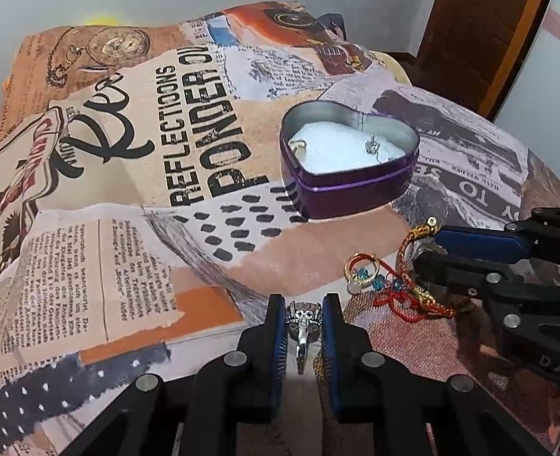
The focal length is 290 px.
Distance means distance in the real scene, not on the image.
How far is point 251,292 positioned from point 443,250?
0.362ft

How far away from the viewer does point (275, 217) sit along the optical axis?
0.182 metres

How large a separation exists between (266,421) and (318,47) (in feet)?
1.632

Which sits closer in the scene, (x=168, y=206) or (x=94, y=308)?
(x=94, y=308)

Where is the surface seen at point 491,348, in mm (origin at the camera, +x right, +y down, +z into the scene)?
(113, 66, 117)

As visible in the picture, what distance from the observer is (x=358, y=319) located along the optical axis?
0.139 m

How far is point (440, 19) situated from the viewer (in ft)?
4.621

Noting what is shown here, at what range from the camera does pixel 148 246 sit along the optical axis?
149 mm

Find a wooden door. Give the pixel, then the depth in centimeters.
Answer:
[485, 10], 106.3 centimeters

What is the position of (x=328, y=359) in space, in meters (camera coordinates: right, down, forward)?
(0.015, 0.042, 0.086)

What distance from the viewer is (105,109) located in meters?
0.245

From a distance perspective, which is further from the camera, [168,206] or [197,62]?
[197,62]

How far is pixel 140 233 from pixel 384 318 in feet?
0.467

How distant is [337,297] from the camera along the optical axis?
118 millimetres

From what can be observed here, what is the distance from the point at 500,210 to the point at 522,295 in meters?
0.125

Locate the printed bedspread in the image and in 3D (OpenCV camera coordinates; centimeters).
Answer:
(115, 172), at (-12.7, -4.2, 19.5)

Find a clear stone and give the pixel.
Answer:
(302, 314)

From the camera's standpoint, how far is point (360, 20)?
1455 millimetres

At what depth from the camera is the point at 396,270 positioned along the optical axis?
0.158 m

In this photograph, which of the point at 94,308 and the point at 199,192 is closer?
the point at 94,308
